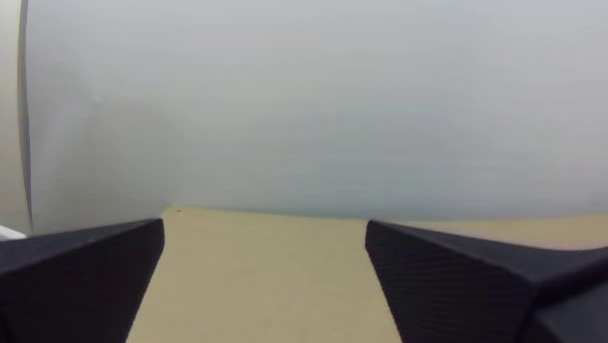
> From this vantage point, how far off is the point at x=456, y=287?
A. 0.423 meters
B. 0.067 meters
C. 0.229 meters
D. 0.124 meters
B
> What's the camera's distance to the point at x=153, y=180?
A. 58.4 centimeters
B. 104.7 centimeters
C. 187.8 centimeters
A
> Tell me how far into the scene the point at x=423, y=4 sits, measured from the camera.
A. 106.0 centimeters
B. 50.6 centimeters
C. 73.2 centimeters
B
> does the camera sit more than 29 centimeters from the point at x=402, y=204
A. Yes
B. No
A
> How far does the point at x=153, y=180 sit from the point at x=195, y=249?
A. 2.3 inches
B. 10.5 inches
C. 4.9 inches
B
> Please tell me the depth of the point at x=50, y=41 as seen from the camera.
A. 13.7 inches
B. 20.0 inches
B
